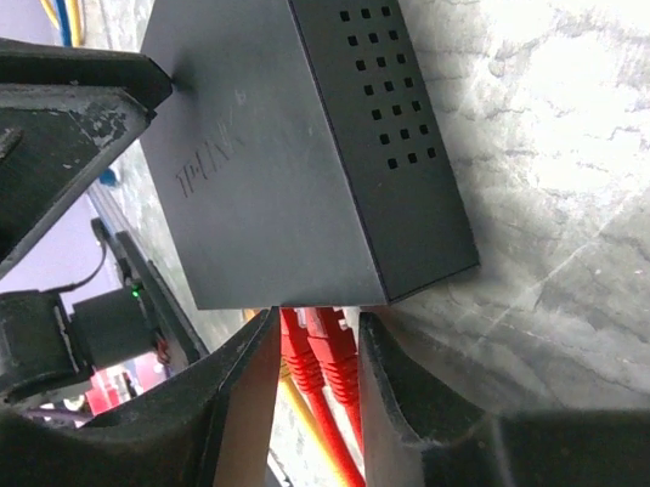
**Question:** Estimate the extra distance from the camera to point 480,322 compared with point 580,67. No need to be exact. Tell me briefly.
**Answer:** Point 480,322 is farther by 4 cm.

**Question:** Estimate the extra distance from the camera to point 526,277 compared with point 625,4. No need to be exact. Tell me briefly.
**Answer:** Point 526,277 is farther by 3 cm.

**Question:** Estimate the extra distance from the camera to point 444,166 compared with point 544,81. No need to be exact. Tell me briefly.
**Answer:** Point 444,166 is farther by 2 cm.

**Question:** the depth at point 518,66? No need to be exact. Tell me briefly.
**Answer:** 9 cm or so.

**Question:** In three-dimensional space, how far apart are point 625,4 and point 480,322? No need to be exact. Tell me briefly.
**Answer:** About 7 cm.

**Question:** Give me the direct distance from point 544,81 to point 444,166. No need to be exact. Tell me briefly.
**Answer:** approx 3 cm

